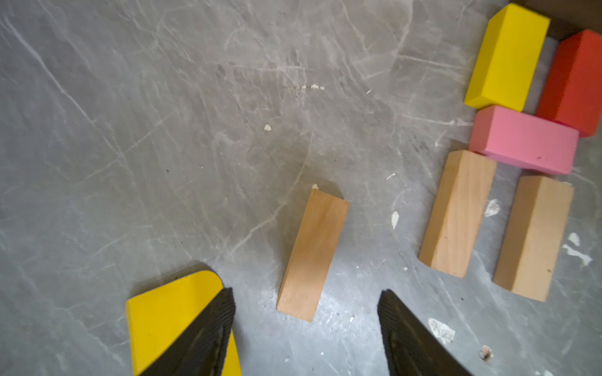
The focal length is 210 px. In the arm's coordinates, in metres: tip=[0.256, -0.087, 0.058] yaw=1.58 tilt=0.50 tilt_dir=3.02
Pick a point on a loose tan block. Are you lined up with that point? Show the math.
Loose tan block: pixel (312, 254)
Spot straight below the gripper: (299, 270)
Error right in the image ≈ 0.009 m
Error up in the image ≈ 0.009 m
Image right, in the arm's axes = (cos(yaw), sin(yaw)) = (cos(1.58), sin(1.58)) = (-0.009, 1.000)
Image up, in the arm's axes = (-sin(yaw), cos(yaw)) = (-1.000, -0.009)
Move = error right · image right + error up · image up = 0.009 · (-0.009, 1.000) + 0.009 · (-1.000, -0.009) = (-0.009, 0.009) m
Target = tip + move = (0.256, -0.087) + (-0.009, 0.009) = (0.247, -0.078) m
Length of the move = √((-0.009)² + 0.009²) = 0.013 m
Lined up (within 0.02 m)? 0.013 < 0.02, so yes
